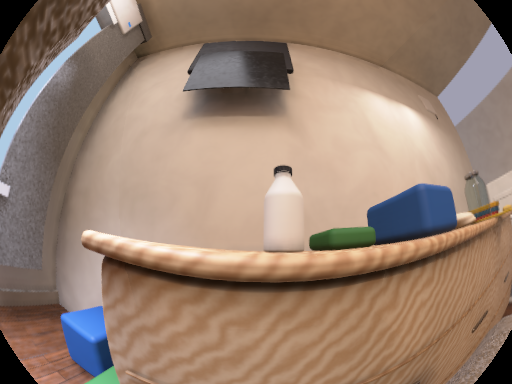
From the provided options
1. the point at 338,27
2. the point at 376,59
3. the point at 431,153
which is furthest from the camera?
the point at 376,59

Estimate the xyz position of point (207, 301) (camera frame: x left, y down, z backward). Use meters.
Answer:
(0.065, 0.147, -0.197)

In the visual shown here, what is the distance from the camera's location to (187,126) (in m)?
1.069

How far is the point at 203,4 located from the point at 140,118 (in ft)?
4.814

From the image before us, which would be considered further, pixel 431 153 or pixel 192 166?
pixel 431 153

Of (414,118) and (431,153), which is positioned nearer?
(431,153)

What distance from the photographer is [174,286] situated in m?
0.202

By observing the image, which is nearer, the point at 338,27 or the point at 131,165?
the point at 131,165

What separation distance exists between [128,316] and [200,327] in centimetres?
12.9

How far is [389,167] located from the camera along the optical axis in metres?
1.003

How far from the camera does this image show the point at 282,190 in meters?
0.403

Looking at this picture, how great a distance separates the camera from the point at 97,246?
0.604 ft

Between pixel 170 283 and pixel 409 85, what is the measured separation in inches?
124.43

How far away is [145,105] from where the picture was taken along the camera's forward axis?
3.812 ft

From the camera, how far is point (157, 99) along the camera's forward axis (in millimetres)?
1180

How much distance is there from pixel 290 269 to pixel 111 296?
0.969ft

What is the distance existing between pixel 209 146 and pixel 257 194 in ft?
1.382

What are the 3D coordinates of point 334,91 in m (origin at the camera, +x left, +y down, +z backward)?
(-0.678, -0.868, -1.234)

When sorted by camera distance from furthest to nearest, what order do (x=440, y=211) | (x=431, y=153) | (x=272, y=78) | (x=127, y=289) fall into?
(x=431, y=153) > (x=272, y=78) > (x=440, y=211) > (x=127, y=289)

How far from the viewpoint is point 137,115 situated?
1126 mm

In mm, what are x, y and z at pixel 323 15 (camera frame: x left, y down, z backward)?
(-743, -1943, -1112)

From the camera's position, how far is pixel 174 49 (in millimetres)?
1525

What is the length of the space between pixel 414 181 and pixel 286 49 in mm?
1521
